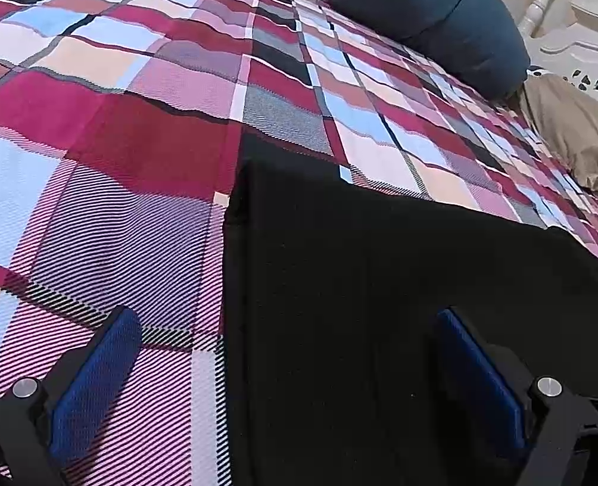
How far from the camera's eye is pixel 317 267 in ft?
0.42

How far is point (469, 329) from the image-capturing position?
0.334 feet

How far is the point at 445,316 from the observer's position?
0.376ft

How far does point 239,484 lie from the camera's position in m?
0.08

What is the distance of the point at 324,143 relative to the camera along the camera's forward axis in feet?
0.73

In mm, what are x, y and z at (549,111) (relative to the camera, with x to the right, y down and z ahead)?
(640, -313, 720)

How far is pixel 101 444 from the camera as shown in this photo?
0.237ft

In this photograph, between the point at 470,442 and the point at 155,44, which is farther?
the point at 155,44

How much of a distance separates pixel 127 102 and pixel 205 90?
5.4 cm

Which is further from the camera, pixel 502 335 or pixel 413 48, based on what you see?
pixel 413 48

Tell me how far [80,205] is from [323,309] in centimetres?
9.3

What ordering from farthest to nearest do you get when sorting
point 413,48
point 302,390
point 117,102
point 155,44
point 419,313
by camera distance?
1. point 413,48
2. point 155,44
3. point 117,102
4. point 419,313
5. point 302,390

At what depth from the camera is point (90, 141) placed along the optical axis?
0.13 m

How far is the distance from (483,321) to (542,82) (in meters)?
1.09

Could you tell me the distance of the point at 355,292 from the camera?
0.13 meters

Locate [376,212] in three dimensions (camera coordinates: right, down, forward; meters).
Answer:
(0.034, -0.013, 0.155)

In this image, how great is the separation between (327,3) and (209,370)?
882 mm

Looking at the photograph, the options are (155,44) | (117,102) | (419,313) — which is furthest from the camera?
(155,44)

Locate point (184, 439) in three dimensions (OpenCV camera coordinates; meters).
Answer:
(-0.030, 0.053, 0.084)

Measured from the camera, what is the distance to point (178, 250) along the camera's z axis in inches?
4.81

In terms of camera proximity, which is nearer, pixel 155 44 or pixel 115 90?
pixel 115 90

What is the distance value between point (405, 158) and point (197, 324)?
0.711ft

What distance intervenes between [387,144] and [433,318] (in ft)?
0.57
